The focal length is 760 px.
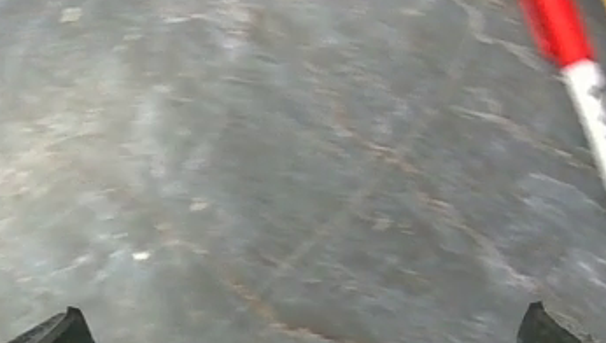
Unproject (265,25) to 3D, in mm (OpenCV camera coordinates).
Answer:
(-12, -46, 247)

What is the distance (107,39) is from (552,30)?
0.14 meters

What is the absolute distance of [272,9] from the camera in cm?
24.8

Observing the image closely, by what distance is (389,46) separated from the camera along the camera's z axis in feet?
0.81

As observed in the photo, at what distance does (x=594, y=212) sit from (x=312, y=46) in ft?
0.34

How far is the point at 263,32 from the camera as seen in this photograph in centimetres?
24.6

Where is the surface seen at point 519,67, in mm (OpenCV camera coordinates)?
(70, -33, 246)

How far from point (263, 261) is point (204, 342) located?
31mm

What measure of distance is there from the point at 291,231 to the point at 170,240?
3.8 cm

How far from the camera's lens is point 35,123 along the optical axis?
0.24 meters

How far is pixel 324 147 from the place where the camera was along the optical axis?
0.24 metres

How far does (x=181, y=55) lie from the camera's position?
24.5 cm

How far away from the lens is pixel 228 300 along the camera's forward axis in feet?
0.76

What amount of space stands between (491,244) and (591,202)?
35 millimetres

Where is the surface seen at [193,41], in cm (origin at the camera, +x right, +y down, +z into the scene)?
(-3.5, -4.1, 24.5)

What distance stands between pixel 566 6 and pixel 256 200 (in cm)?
11.3

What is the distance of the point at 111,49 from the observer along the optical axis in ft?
0.80

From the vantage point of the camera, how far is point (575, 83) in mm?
236
